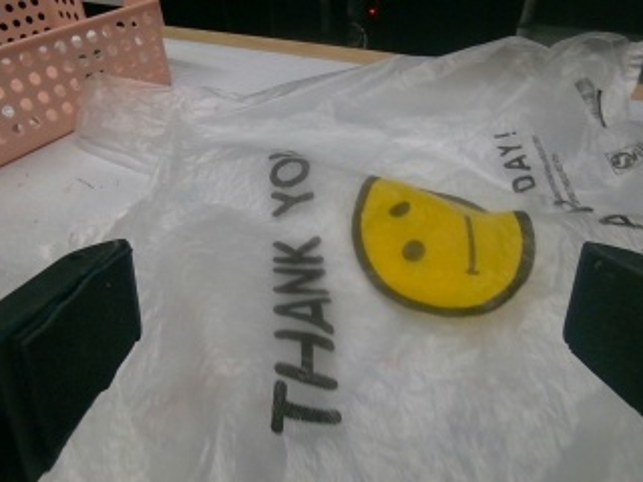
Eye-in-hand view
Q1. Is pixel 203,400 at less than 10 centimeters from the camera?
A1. No.

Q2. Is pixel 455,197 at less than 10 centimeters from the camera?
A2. No.

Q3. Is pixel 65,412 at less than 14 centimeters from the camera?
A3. Yes.

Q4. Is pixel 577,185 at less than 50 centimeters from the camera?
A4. Yes.

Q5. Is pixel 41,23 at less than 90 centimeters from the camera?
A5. Yes.

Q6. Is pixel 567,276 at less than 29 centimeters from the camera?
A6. Yes.

